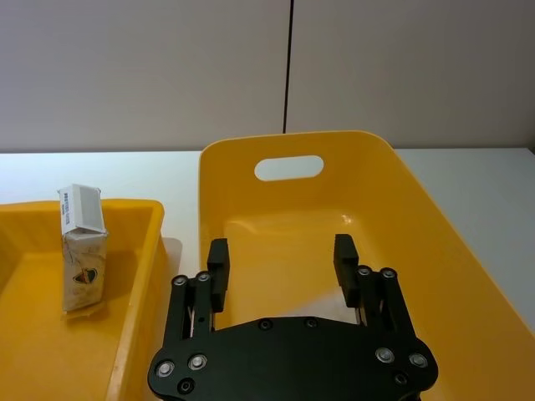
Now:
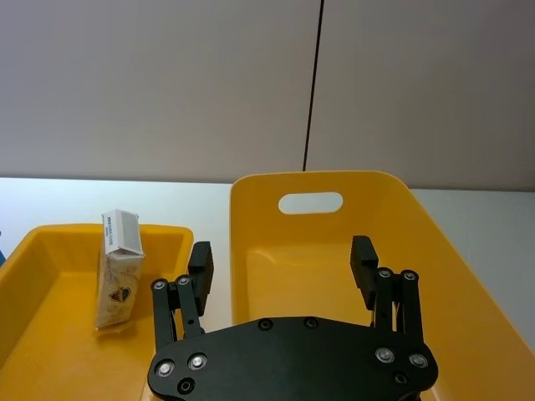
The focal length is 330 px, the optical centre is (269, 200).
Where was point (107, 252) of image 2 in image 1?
[63, 232]
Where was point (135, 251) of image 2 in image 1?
[96, 230]
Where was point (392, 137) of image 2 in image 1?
[376, 94]
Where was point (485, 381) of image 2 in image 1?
[469, 345]
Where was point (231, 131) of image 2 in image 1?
[202, 93]
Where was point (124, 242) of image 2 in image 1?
[82, 220]
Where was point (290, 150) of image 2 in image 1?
[268, 112]
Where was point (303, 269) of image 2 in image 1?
[284, 238]
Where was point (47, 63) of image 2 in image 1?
out of view
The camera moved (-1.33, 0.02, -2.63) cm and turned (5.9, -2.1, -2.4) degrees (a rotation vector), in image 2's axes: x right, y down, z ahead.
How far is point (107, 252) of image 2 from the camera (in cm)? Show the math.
Same point in image 1: (63, 232)
Lens distortion: small
With the camera's turn undone = (63, 232) rotated by (-5.9, 2.1, 2.4) degrees = (75, 257)
Parallax in x = 75 - 107 = -32 px
Pixels from centre = 75 - 269 = -194 px
Depth = (focal length * move right - pixels from centre * move ahead) / parallax = (330 * (-1.33) - (-194) * (-2.63)) / (-32) = (-438.9 - 510.22) / (-32) = -949.12 / (-32) = 29.7 cm
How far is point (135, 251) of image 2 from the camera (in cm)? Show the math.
Same point in image 1: (96, 230)
Lens distortion: small
With the camera's turn undone = (96, 230) rotated by (-5.9, 2.1, 2.4) degrees = (107, 257)
Parallax in x = 107 - 135 = -28 px
Pixels from centre = 107 - 269 = -162 px
Depth = (focal length * move right - pixels from centre * move ahead) / parallax = (330 * (-1.33) - (-162) * (-2.63)) / (-28) = (-438.9 - 426.06) / (-28) = -864.96 / (-28) = 30.9 cm
